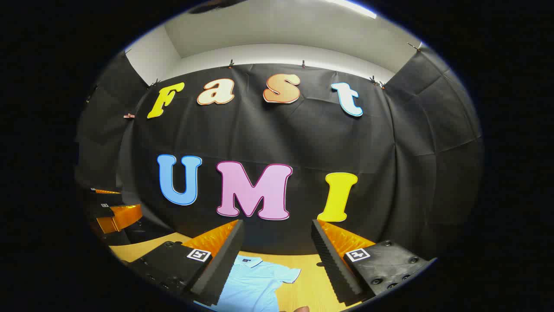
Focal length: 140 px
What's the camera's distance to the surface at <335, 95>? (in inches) 15.5 inches.
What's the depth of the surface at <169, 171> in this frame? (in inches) 14.8 inches.
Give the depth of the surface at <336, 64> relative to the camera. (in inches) 15.7 inches.
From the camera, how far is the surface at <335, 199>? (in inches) 15.0 inches.
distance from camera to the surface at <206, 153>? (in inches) 14.9 inches.
